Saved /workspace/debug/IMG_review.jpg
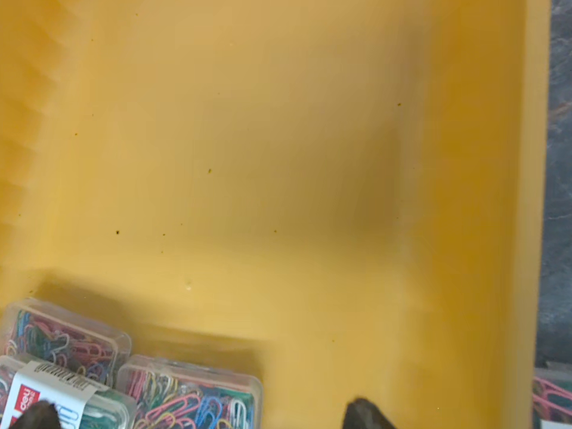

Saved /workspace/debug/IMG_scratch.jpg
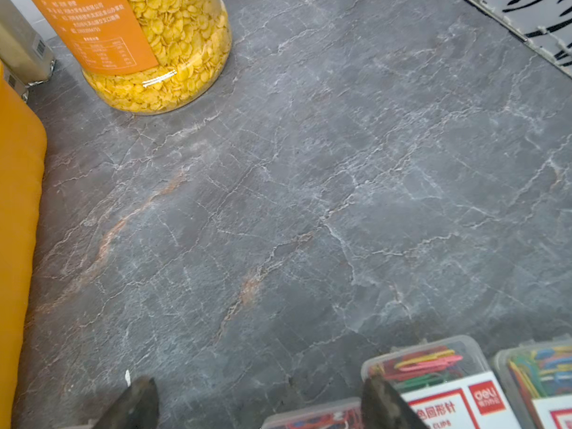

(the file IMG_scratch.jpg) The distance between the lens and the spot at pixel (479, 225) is 20 centimeters.
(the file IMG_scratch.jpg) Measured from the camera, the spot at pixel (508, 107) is 23 centimeters away.
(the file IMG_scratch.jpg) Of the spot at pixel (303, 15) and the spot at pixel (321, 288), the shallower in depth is the spot at pixel (321, 288).
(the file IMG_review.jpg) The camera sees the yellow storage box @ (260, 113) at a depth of 22 centimeters.
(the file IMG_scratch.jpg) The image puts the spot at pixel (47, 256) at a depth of 22 centimeters.
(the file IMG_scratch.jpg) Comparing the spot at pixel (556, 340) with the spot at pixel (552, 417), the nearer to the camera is the spot at pixel (552, 417).
